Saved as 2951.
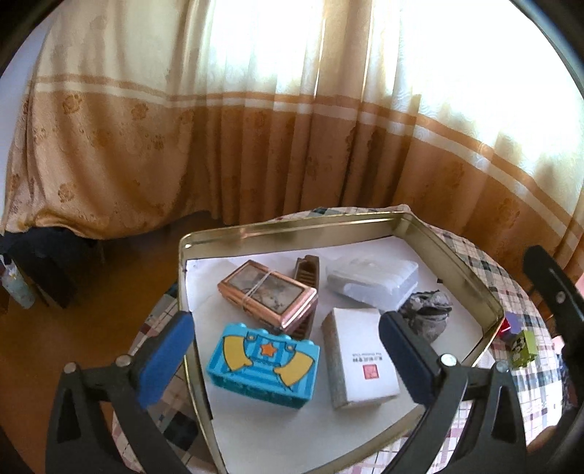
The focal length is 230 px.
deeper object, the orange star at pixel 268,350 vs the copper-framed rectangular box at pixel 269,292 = The copper-framed rectangular box.
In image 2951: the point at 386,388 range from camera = 11.4cm.
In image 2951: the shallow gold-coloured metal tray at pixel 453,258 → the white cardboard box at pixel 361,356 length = 18.0cm.
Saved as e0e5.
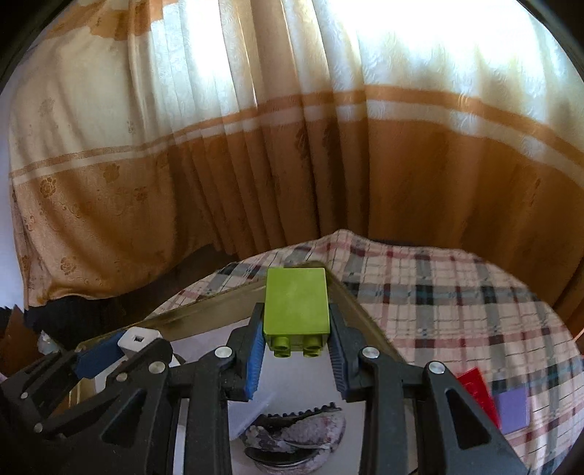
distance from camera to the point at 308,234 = 64.6cm.
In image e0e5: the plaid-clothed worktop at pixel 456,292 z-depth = 18.6cm.
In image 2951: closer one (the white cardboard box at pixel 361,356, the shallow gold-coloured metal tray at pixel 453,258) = The white cardboard box.
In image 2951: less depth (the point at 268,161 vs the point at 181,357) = The point at 181,357.
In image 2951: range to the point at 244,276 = 17.9cm.
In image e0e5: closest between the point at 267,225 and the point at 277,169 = The point at 277,169.
